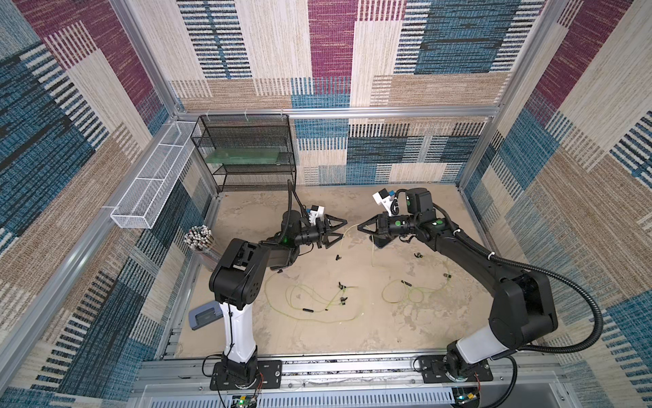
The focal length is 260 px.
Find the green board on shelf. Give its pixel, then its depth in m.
(224, 155), 0.996 m
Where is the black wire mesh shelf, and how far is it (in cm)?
(252, 150), 109.1 cm
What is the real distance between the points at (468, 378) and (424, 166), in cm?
83.3
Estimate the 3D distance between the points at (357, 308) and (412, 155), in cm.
70.4
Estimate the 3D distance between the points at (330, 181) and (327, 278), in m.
0.50
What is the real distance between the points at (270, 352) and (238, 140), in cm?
80.8
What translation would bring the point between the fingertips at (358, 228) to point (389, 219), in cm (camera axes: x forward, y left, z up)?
-5.3, -8.4, 3.0
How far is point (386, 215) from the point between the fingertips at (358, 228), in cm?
11.2
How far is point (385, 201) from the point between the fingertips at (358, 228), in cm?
11.8
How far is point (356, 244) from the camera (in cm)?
103.5
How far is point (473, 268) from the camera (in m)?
0.53
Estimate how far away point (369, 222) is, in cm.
77.5
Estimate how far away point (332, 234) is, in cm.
93.1
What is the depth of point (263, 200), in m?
1.19
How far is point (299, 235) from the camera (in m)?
0.84
